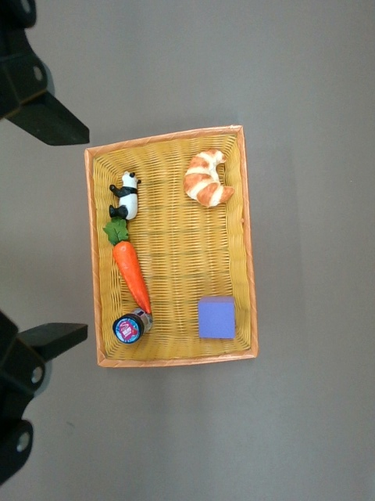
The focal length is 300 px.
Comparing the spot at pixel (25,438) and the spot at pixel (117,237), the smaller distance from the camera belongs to the spot at pixel (25,438).
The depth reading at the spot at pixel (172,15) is five hundred eighty-five millimetres.
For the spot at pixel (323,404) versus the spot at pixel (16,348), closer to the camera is the spot at pixel (16,348).
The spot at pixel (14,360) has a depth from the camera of ninety-one millimetres.
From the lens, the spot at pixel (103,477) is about six hundred four millimetres away.
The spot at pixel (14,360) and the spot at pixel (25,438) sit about twenty-seven millimetres from each other.
